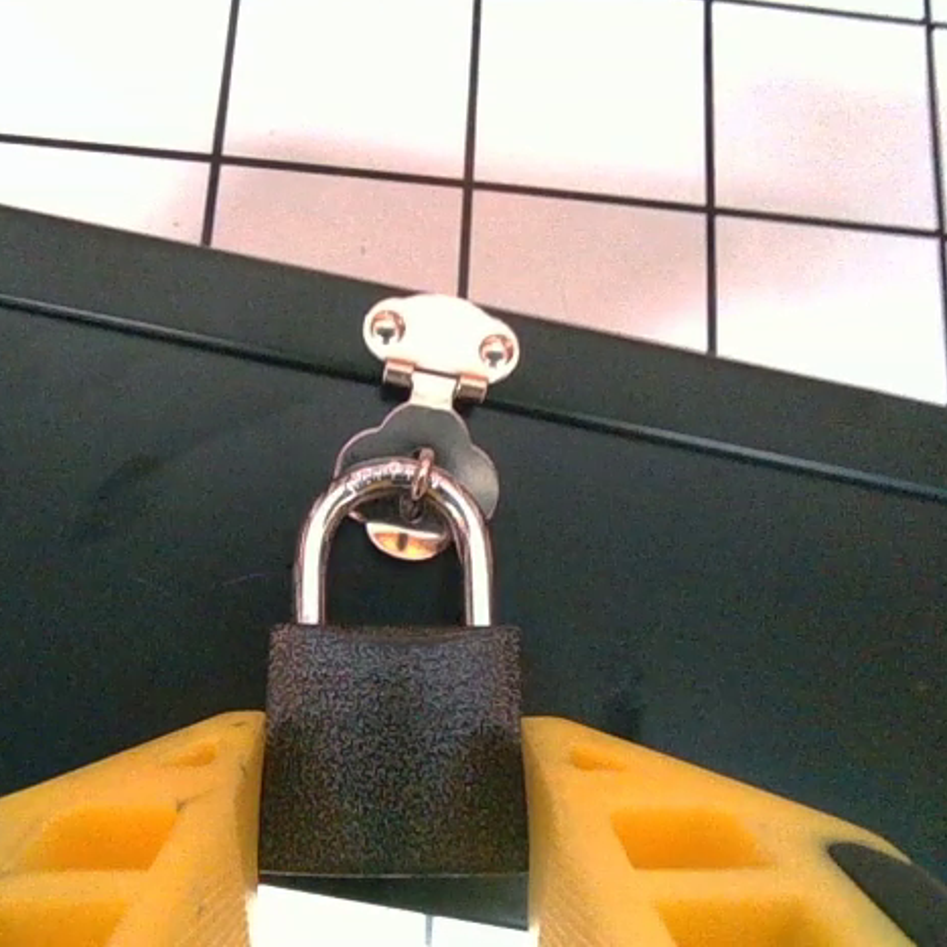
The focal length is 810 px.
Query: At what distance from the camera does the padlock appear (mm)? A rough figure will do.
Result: roughly 85 mm
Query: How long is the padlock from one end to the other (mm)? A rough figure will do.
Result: roughly 47 mm
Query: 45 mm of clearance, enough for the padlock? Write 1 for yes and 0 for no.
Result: 1
